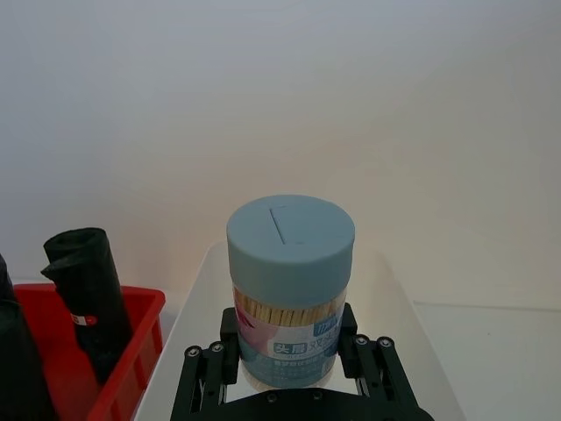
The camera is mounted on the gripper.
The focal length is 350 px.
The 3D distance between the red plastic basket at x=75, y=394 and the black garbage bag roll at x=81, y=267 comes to 15.4 centimeters.
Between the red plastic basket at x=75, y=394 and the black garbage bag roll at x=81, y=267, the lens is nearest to the black garbage bag roll.
